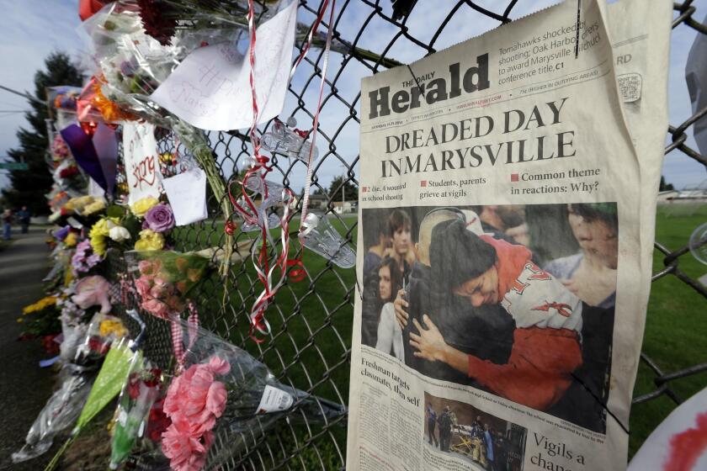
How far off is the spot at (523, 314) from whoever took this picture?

Measured from the camera, the spot at (523, 314) is 15.0 in away.

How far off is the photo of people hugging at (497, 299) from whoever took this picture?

Measured from the camera, the photo of people hugging at (497, 299) is 15.5 in away.

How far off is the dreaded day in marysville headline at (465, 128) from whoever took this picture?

Measured from the camera, the dreaded day in marysville headline at (465, 128) is 15.9 in away.

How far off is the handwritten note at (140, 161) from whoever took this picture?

Measured from the camera, the handwritten note at (140, 161) is 44.7 in away.

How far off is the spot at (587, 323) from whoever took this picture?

Measured from the camera, the spot at (587, 323) is 13.9 in away.

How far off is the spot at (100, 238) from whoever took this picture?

Measured from the camera, the spot at (100, 238) is 58.8 in away.

